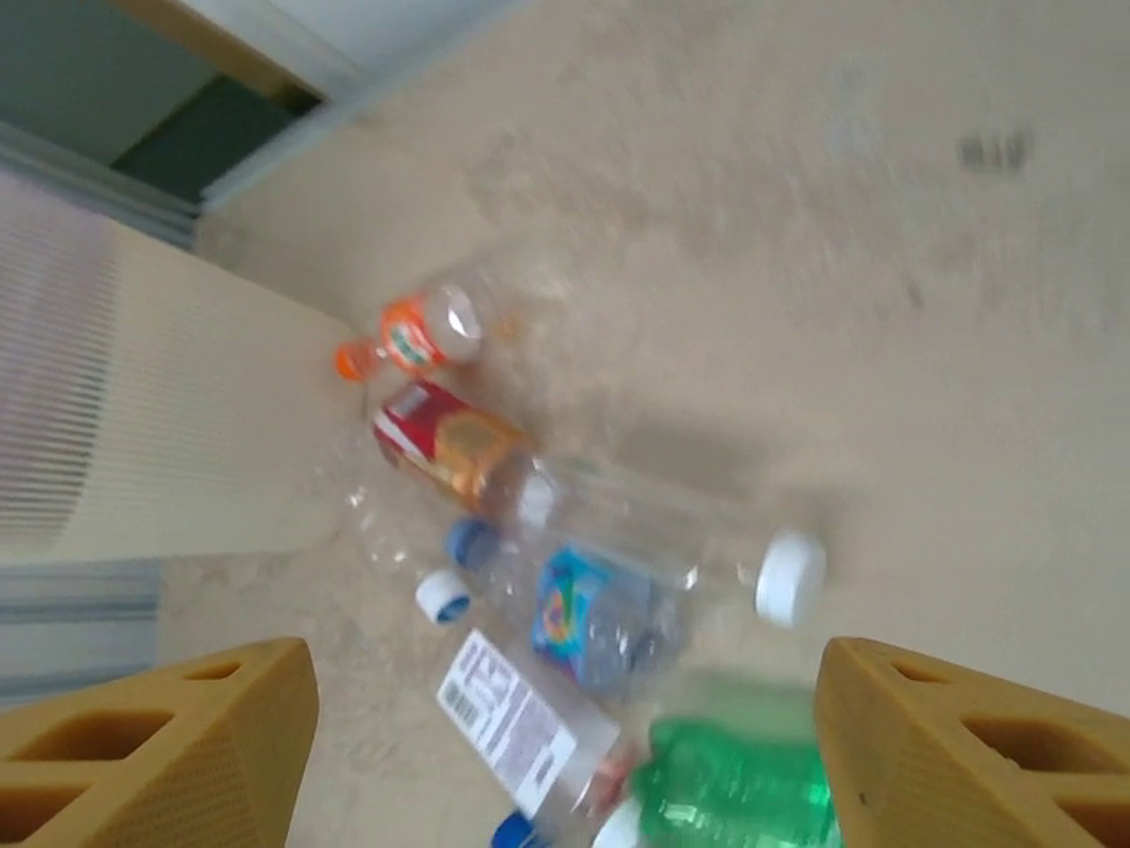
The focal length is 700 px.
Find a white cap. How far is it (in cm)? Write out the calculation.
Position in the image: (790, 582)
Opposite edges: (777, 624), (804, 535)
Size in pixels = √((804 − 777)² + (624 − 535)²) = 93 px
True size ≈ 4.1 cm
Depth = focal length × true size / size in pixels = 700 × 4.1 / 93 = 30.9 cm
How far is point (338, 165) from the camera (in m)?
0.67
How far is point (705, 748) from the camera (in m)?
0.32
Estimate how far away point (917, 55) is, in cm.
35.8
